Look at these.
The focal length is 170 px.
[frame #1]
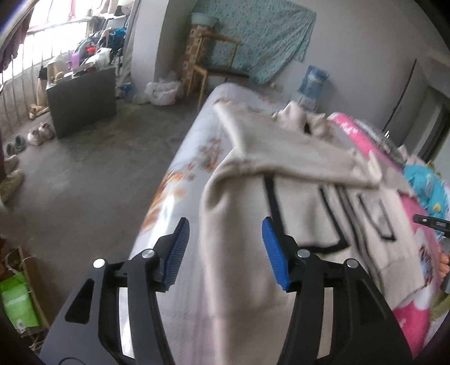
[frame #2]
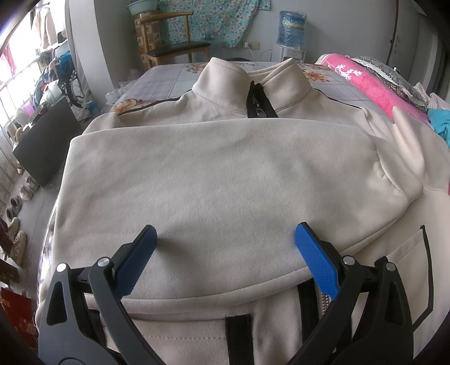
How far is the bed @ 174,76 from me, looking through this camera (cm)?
32.9

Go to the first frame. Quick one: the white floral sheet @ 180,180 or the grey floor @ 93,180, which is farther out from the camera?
grey floor

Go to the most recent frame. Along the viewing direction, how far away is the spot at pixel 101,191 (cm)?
12.2

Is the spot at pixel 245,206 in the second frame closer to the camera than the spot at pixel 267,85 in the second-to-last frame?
yep

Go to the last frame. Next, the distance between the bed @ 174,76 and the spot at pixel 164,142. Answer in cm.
26.3

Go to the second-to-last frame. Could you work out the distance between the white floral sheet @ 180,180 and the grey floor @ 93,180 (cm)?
77.8

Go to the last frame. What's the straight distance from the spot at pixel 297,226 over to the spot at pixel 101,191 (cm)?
15.8

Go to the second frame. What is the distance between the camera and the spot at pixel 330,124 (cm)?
16.5

